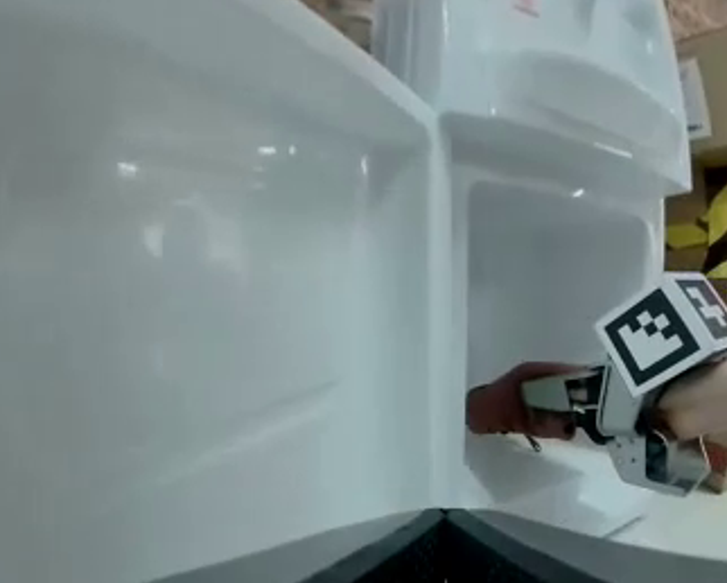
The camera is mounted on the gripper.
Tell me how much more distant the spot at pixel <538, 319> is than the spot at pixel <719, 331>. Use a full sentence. From the viewpoint, the spot at pixel <538, 319> is farther than the spot at pixel <719, 331> by approximately 30.6 cm.
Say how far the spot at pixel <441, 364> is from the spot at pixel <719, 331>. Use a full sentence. The direct distance between the spot at pixel <441, 364> and the spot at pixel <719, 331> works out to 19.0 cm.
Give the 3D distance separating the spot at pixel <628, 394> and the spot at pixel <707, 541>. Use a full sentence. Measured point to point, the spot at pixel <628, 394> and the spot at pixel <707, 541> are 29.5 cm apart.
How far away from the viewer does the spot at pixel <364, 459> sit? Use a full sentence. From the lens, the spot at pixel <364, 459> is about 20.5 cm away.
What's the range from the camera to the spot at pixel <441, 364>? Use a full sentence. The distance from the camera to the spot at pixel <441, 364> is 21.3 cm.
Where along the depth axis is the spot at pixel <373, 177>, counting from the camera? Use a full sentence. Relative to the camera, the spot at pixel <373, 177> sits at a depth of 20.7 cm.
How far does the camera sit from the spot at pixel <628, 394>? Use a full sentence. Relative to the camera, the spot at pixel <628, 394> sits at a depth of 17.7 cm.
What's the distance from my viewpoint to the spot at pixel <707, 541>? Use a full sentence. The camera is separated from the spot at pixel <707, 541> by 19.4 cm.
